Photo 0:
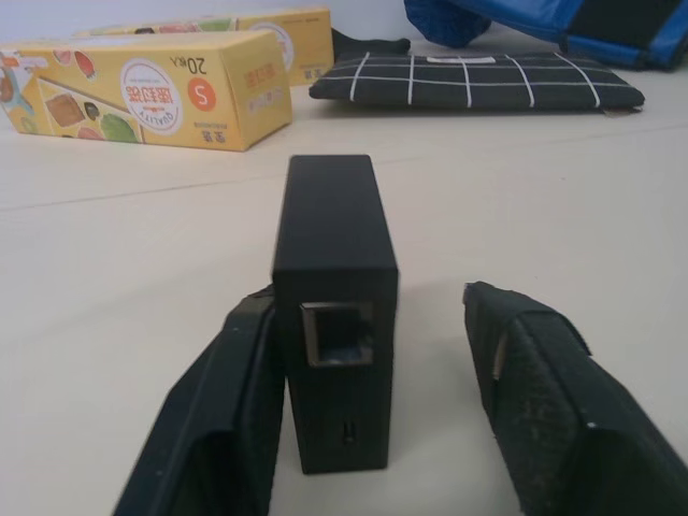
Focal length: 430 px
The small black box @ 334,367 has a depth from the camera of 0.076 m.
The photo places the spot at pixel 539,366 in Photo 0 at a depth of 0.066 m.
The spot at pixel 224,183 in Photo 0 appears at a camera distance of 0.233 m.
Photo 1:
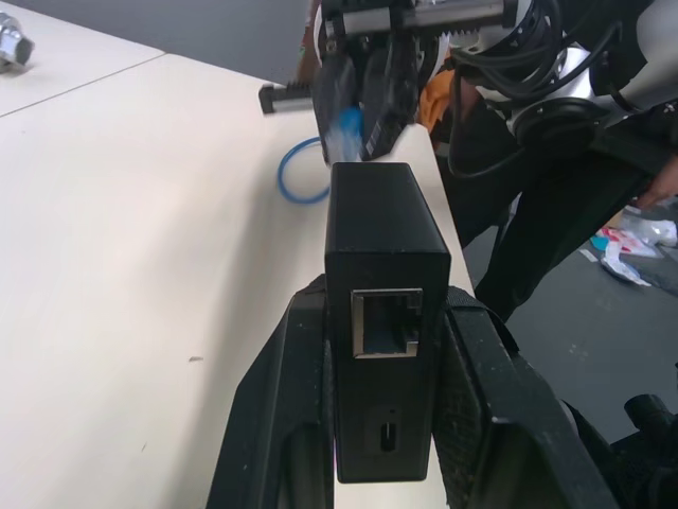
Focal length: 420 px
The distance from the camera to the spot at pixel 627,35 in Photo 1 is 0.290 m.
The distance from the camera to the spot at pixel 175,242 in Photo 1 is 0.263 m.
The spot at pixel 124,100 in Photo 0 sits 0.282 m from the camera.
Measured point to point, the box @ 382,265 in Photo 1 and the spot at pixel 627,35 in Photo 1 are 0.334 m apart.
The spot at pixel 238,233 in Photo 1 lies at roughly 0.287 m from the camera.
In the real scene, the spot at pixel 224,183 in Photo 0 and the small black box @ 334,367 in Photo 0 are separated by 0.180 m, point to point.
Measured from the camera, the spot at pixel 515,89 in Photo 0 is 0.291 m away.
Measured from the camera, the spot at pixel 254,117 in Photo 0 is 0.269 m away.
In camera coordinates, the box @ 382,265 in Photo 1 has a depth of 0.068 m.
